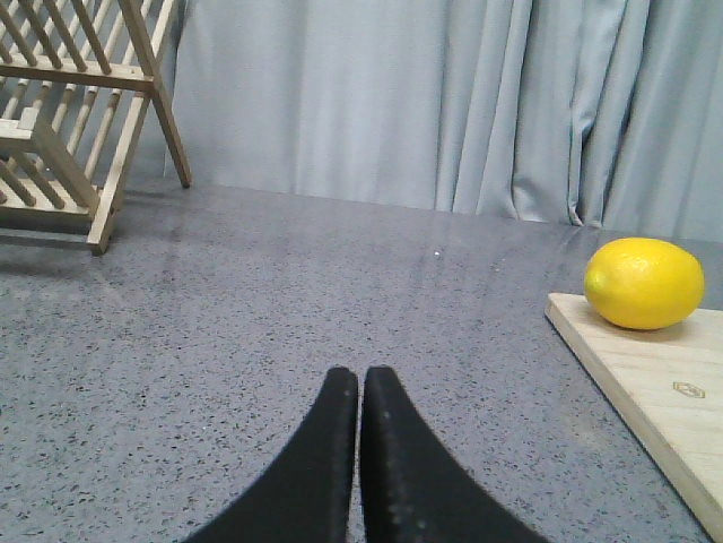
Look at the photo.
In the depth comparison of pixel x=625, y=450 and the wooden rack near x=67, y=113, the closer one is pixel x=625, y=450.
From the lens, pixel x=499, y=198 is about 76.4 centimetres away.
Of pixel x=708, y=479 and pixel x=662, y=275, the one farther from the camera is pixel x=662, y=275.
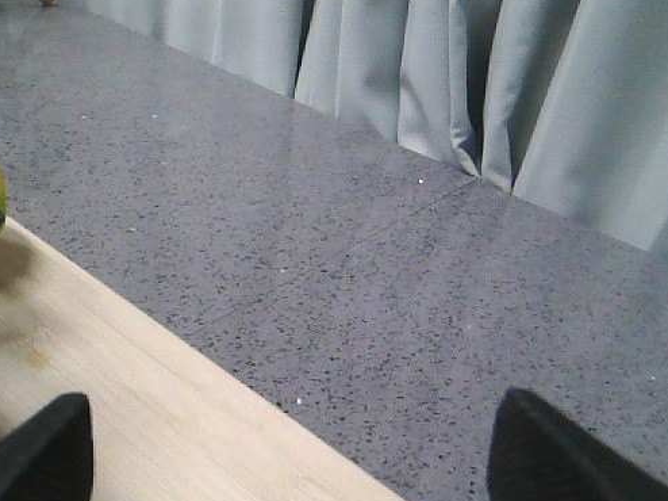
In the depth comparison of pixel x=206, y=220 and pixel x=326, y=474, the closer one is pixel x=326, y=474.
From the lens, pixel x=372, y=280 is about 38.4 centimetres away.
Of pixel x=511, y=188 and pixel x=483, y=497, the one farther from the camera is pixel x=511, y=188.
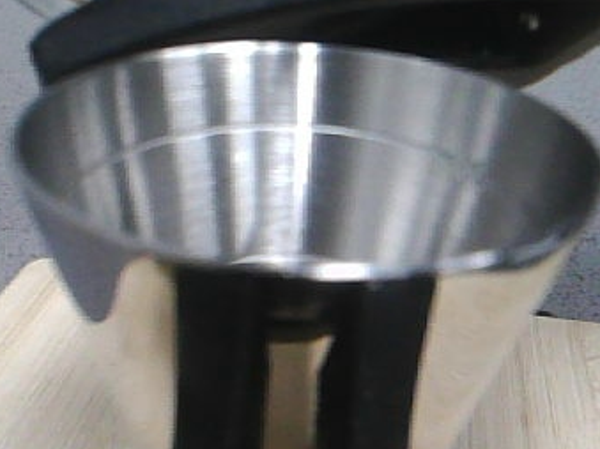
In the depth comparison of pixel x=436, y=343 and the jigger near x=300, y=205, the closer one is pixel x=436, y=343.
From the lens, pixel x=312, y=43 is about 10.8 centimetres away.
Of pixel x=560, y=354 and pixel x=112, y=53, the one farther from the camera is pixel x=560, y=354.
